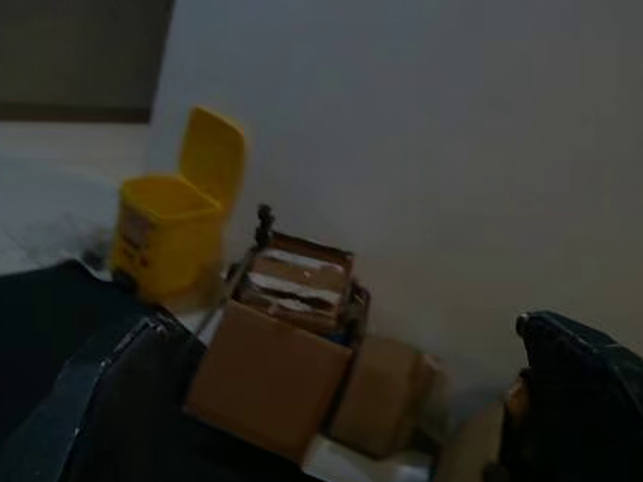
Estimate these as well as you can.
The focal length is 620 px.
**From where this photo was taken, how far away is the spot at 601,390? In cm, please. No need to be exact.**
9

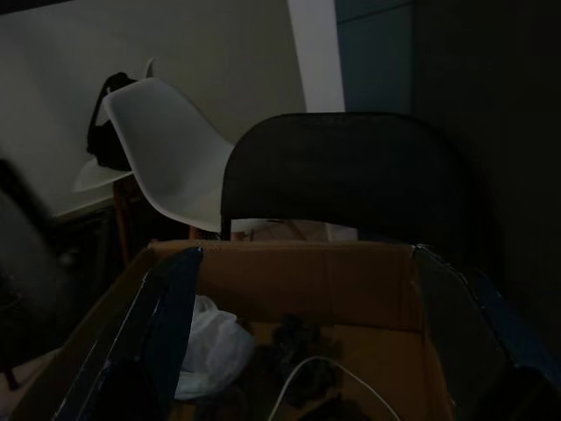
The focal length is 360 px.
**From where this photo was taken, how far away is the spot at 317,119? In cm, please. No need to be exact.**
59

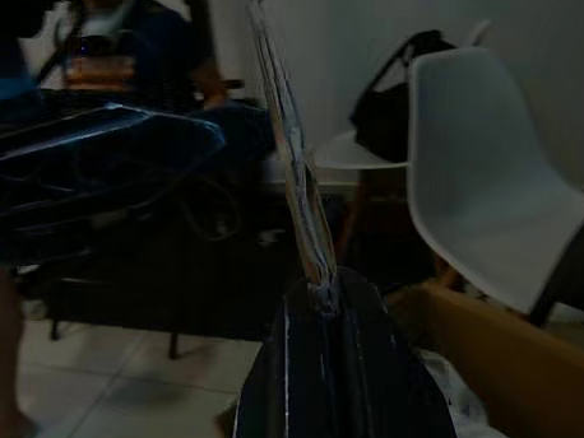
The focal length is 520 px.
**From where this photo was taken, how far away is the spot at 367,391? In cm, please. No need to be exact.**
7

